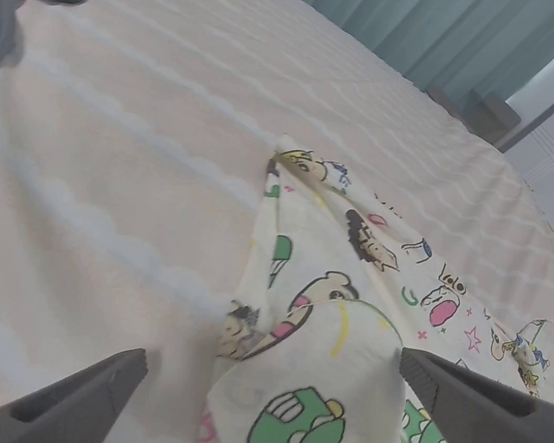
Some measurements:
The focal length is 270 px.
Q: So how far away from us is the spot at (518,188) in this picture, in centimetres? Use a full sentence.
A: The z-distance from the camera to the spot at (518,188) is 54.1cm.
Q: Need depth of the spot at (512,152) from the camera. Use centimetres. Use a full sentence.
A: From where the picture was taken, the spot at (512,152) is about 96.0cm away.
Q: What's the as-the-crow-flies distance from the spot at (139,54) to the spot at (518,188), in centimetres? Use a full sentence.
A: The distance from the spot at (139,54) to the spot at (518,188) is 80.9cm.
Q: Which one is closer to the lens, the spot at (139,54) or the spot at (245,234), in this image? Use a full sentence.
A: In the comparison between the spot at (139,54) and the spot at (245,234), the closer to the camera is the spot at (245,234).
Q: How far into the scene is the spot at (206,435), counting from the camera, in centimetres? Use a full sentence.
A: The spot at (206,435) lies at roughly 9.9cm from the camera.
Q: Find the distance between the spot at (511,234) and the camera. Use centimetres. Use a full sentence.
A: The distance from the camera to the spot at (511,234) is 43.6cm.
